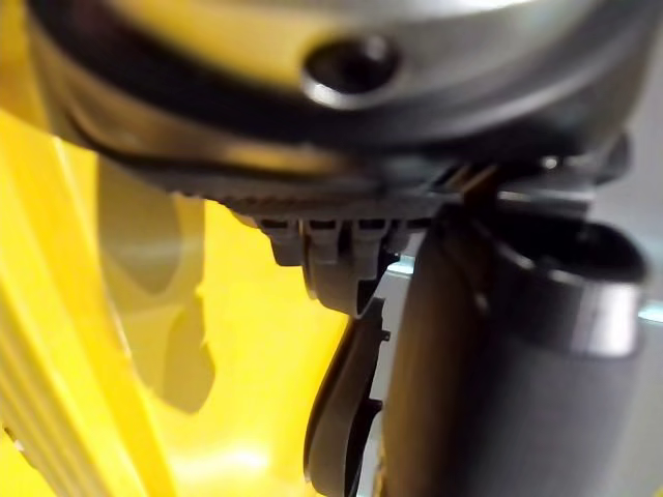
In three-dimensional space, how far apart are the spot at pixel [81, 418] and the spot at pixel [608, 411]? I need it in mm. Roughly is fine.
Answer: 140 mm
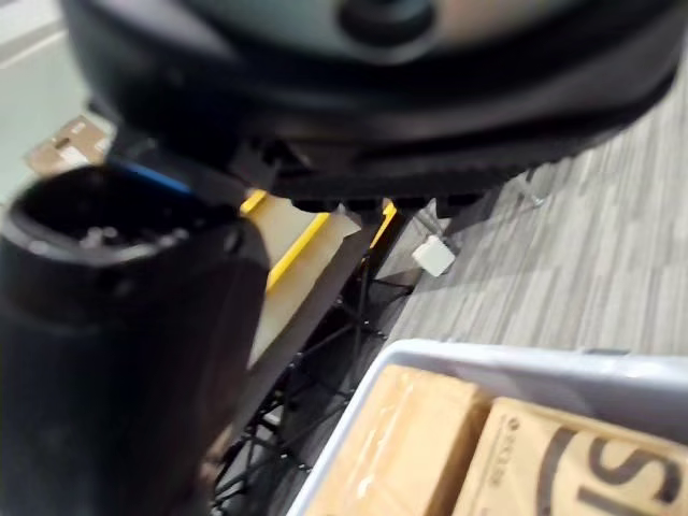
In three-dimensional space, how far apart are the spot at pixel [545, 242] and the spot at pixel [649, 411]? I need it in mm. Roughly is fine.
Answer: 1103 mm
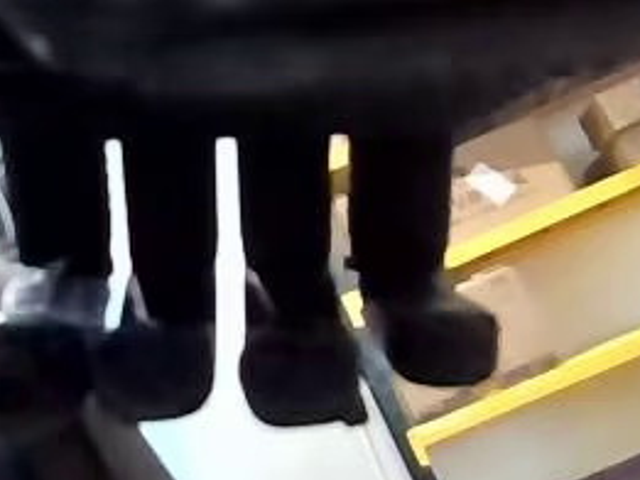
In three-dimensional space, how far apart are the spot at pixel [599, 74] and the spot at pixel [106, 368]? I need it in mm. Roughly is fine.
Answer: 64 mm
